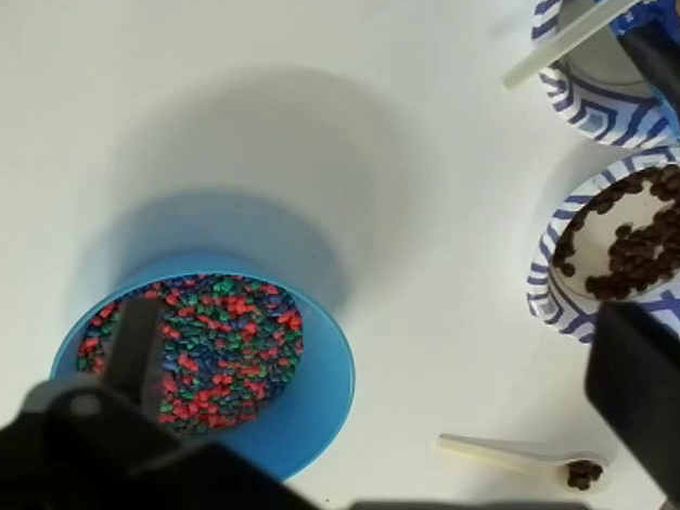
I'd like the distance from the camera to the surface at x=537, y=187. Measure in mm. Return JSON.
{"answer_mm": 499}
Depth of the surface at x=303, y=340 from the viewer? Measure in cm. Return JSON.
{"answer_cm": 49.7}
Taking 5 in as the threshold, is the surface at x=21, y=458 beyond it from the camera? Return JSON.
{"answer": false}
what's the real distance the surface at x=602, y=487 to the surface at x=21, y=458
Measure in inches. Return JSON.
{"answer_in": 24.5}
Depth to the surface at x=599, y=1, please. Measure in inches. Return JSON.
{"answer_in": 16.3}
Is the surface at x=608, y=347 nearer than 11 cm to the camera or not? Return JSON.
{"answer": false}
